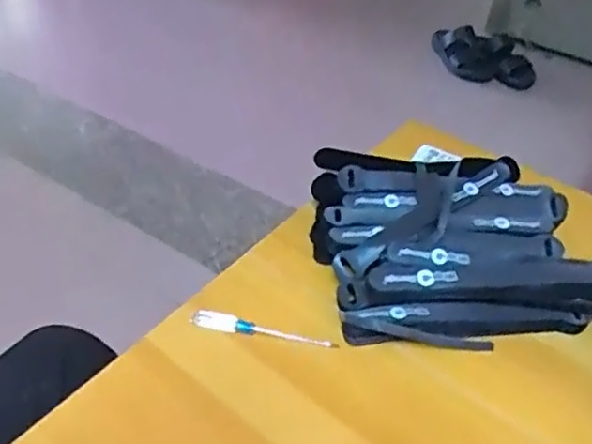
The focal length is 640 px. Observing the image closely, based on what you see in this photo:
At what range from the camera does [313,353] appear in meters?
0.525

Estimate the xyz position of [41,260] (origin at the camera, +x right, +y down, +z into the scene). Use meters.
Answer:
(-0.594, 0.091, 1.474)

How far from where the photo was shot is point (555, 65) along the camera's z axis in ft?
5.780

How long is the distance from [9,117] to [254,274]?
121.9cm

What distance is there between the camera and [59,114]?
5.158 feet

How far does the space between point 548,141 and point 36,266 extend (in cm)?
130.7

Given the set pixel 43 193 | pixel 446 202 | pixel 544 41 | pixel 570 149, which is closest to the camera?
pixel 446 202

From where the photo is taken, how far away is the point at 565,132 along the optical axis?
5.498ft

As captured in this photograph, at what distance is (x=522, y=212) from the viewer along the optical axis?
60.3cm

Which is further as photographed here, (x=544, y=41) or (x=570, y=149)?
(x=544, y=41)

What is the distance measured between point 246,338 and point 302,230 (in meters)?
0.135

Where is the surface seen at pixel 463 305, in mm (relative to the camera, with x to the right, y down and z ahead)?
(136, 67, 542)

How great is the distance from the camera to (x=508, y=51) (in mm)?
1798

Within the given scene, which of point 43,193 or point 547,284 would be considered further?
point 43,193

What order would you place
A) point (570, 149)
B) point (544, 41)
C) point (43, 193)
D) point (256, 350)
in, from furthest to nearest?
point (544, 41)
point (570, 149)
point (43, 193)
point (256, 350)

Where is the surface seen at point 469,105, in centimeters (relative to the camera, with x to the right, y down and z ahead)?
(48.9, -33.0, 184.8)

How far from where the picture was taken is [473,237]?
1.911ft

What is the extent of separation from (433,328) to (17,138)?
130.5cm

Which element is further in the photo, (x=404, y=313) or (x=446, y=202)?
(x=446, y=202)

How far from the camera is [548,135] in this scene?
1700 millimetres

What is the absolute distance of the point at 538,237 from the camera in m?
0.586

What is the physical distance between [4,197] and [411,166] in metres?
1.169

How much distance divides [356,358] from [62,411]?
8.94 inches
